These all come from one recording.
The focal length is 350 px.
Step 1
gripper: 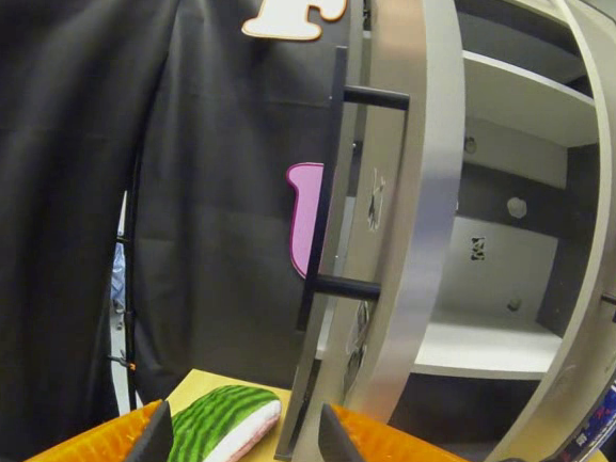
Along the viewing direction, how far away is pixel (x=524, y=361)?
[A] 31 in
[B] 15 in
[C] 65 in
B
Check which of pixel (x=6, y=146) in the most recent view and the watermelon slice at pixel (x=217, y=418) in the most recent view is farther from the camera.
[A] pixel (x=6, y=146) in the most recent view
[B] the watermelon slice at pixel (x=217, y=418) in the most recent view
B
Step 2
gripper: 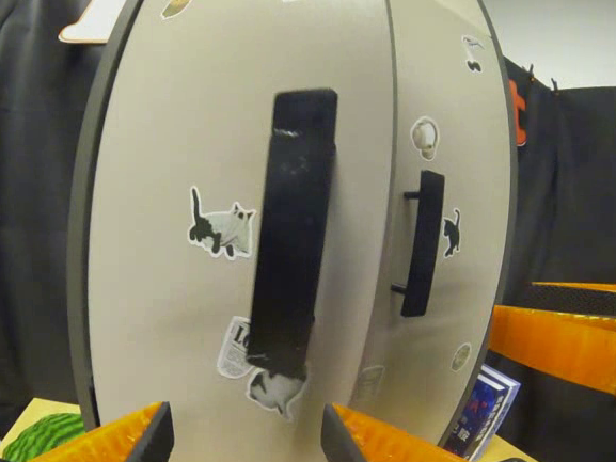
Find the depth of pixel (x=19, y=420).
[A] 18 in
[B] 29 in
A
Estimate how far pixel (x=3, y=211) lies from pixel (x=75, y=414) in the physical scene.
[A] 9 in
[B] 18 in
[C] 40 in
B
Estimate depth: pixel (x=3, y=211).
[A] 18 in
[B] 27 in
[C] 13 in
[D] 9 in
A
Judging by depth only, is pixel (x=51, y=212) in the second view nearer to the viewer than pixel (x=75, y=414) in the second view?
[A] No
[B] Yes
A
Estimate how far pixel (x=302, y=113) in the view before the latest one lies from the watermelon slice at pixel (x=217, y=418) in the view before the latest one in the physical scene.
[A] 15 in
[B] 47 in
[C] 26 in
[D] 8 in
C
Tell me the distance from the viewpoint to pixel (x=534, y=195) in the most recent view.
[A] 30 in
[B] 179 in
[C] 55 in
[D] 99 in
A
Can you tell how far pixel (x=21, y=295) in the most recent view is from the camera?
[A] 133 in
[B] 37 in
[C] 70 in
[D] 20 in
D
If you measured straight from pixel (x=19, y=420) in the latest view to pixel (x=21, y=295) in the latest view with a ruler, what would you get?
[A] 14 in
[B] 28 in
A
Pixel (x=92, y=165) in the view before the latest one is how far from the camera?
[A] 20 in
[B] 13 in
A
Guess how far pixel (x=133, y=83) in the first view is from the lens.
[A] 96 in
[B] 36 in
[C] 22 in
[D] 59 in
C
